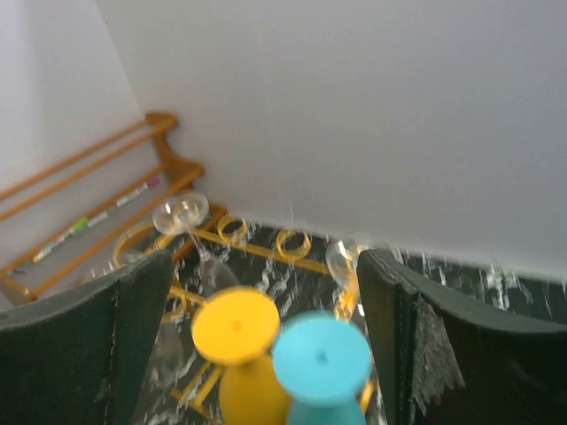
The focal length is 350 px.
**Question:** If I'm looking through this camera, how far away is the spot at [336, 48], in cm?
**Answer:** 62.6 cm

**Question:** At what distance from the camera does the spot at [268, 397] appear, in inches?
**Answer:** 13.2 in

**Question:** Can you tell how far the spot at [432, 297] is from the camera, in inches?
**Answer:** 3.5 in

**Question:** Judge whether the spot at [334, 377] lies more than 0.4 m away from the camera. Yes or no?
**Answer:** No

